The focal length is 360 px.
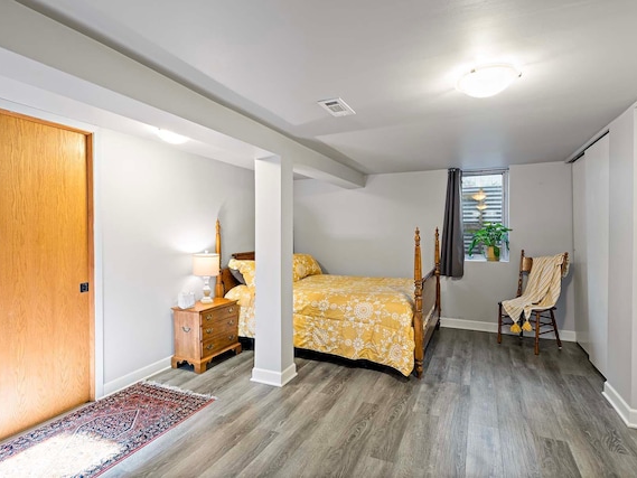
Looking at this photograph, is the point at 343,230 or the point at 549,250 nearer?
the point at 549,250

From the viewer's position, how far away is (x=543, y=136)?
3.33 metres

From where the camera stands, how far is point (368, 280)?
495cm

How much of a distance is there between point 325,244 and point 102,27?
4563 millimetres

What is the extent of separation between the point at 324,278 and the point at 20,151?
363cm

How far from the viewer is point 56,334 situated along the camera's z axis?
8.93 feet

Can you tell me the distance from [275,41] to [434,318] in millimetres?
3961

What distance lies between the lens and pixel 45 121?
8.59 ft

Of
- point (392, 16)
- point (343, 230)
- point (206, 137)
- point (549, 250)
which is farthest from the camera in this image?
point (343, 230)

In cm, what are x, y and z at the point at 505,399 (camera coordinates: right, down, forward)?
(153, 131, 297)

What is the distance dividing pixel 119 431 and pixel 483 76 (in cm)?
317

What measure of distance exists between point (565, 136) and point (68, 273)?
444 cm

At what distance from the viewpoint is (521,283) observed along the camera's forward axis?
468 centimetres

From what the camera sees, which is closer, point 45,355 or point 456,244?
point 45,355

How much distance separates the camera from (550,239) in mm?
4670

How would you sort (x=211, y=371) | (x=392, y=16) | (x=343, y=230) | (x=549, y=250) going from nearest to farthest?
(x=392, y=16) < (x=211, y=371) < (x=549, y=250) < (x=343, y=230)

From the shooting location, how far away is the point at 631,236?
2547mm

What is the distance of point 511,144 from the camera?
144 inches

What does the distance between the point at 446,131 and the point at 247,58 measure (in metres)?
2.00

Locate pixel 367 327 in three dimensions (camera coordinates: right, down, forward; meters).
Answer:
(0.48, 0.87, 3.54)

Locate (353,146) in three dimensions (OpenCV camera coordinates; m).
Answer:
(0.35, -0.94, 3.65)

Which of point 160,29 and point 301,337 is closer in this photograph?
point 160,29

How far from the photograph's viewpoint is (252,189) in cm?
500
